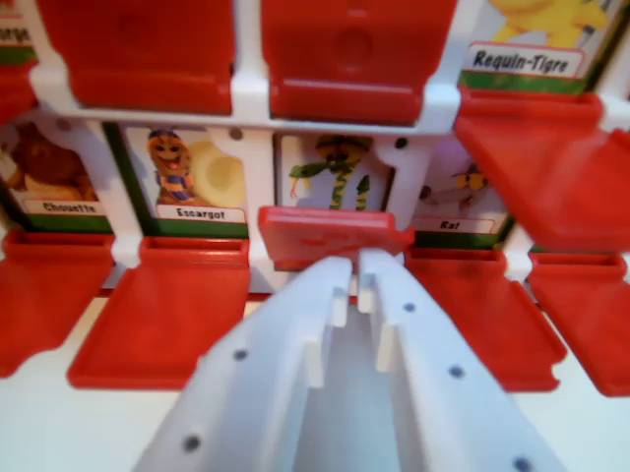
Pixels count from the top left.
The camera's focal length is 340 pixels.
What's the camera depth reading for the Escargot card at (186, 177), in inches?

About 3.0 inches

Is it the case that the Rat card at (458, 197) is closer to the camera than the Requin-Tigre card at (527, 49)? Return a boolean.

False

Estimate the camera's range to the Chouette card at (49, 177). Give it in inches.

About 3.0 inches

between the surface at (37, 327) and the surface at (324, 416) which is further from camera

The surface at (324, 416)

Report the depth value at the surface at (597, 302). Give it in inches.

About 3.1 inches

